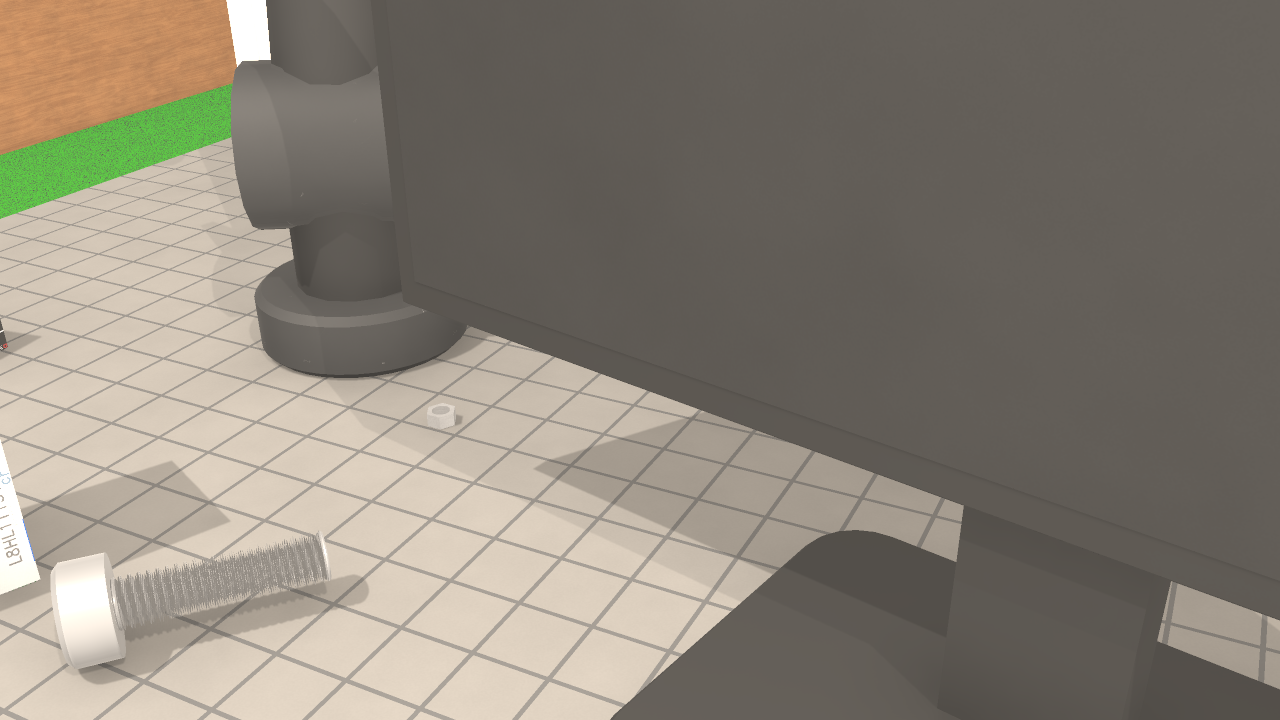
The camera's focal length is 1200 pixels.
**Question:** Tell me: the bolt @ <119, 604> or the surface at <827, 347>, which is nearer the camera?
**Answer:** The surface at <827, 347> is closer.

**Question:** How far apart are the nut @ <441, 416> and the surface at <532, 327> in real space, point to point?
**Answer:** It's about 15.6 centimeters.

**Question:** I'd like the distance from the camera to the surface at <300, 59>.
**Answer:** 58.6 centimeters.

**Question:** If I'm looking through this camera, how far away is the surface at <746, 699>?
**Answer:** Depth: 39.4 centimeters.

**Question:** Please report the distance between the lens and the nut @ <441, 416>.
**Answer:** Somewhere near 57.3 centimeters.

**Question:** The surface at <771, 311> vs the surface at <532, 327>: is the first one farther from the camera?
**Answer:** no

